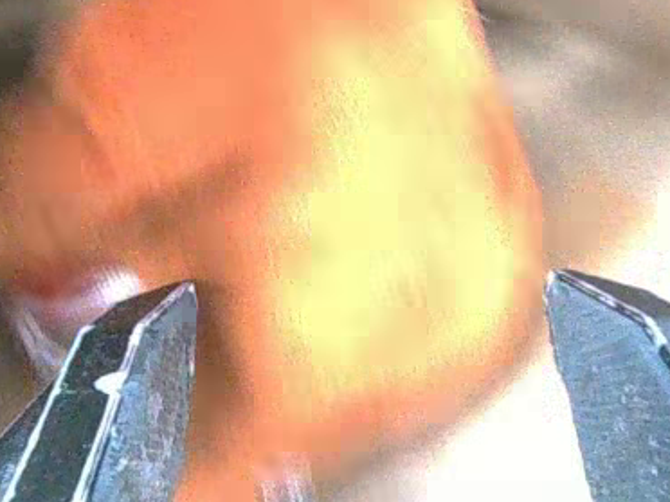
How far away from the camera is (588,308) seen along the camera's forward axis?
0.10 metres

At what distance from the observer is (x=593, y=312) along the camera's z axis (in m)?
0.09

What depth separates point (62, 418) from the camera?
70mm

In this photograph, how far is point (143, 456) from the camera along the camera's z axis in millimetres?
77

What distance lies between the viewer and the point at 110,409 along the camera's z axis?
0.07 metres

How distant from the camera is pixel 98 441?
6.8cm

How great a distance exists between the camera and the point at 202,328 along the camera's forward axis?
0.11 metres

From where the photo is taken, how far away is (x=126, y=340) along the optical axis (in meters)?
0.08
